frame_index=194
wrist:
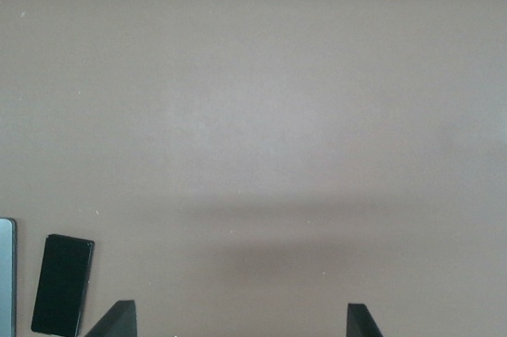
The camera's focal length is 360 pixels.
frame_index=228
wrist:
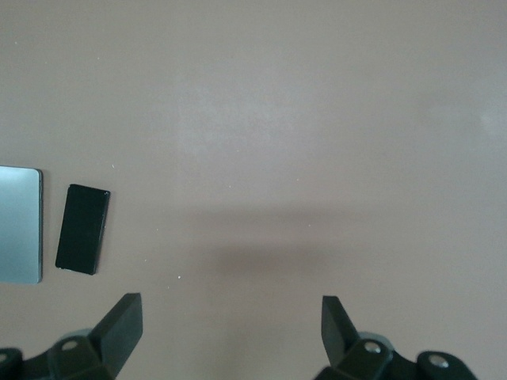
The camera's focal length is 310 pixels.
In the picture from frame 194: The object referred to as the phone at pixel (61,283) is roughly 16cm long.
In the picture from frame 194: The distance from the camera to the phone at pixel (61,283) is 55cm.
